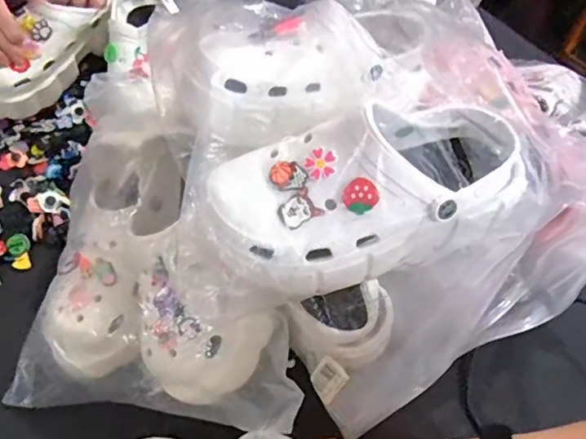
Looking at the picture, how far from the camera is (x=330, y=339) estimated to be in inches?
18.70

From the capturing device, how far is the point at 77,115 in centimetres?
68.8

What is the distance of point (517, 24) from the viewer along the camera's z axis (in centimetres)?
172.3

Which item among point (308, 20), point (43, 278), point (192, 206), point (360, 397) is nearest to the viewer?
point (192, 206)

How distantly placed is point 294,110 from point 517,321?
0.32m

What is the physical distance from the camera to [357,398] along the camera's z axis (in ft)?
1.61

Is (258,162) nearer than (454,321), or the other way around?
(258,162)

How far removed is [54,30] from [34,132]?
0.13 m

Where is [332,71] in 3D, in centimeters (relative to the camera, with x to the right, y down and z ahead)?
(3.5, -12.9, 44.9)

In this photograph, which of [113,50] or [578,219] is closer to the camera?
[578,219]

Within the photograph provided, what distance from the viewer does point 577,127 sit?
58.5 cm

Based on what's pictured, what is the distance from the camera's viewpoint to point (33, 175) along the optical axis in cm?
63.9

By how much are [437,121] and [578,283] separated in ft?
0.84

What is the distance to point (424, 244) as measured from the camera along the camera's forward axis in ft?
1.36

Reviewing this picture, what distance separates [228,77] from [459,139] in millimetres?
190

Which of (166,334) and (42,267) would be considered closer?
(166,334)

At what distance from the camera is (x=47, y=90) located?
663 millimetres

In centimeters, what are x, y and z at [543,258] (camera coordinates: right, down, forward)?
(24.2, 3.8, 49.8)

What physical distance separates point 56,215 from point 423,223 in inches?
17.40

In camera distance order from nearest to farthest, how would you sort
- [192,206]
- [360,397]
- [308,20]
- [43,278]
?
[192,206] → [308,20] → [360,397] → [43,278]

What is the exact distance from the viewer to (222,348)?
0.44 metres

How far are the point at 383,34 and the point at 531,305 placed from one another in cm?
31.9

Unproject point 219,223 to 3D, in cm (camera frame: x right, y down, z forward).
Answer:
(-5.3, 0.3, 37.1)
